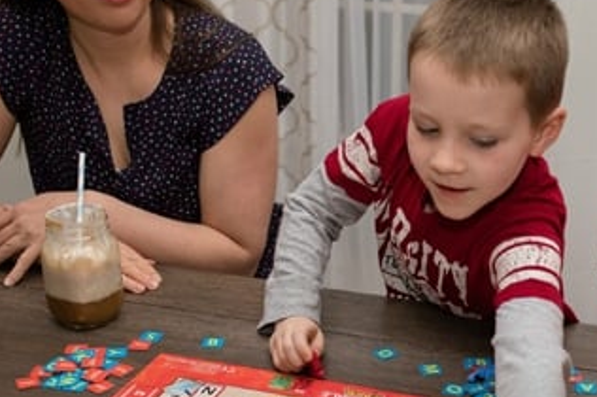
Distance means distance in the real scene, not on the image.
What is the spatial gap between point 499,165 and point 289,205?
38 centimetres

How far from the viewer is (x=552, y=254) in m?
1.17

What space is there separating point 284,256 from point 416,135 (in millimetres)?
286

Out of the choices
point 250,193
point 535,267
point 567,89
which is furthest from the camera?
point 567,89

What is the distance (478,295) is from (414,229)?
4.6 inches

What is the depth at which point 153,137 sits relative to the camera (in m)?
1.81

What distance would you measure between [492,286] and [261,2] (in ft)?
4.74

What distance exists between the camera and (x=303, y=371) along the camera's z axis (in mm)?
1166

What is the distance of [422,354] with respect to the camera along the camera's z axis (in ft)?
3.94

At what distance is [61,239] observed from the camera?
4.22 ft

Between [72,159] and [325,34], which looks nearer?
[72,159]

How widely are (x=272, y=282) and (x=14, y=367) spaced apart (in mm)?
321

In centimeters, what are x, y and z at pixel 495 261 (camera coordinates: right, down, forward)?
(23, 7, 120)

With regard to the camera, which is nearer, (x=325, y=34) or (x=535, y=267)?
(x=535, y=267)

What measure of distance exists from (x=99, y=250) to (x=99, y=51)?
2.05 feet

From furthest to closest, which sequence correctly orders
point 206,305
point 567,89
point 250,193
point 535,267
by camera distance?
point 567,89
point 250,193
point 206,305
point 535,267

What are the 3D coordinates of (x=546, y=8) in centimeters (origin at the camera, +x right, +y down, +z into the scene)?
(28, -22, 117)

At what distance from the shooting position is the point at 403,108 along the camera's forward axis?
1340 millimetres

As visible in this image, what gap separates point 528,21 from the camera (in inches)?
44.7

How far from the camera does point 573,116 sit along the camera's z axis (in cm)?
236

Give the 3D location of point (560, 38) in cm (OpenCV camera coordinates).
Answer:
(29, -18, 116)

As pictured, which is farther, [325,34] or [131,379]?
[325,34]

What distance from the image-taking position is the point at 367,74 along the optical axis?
8.34ft
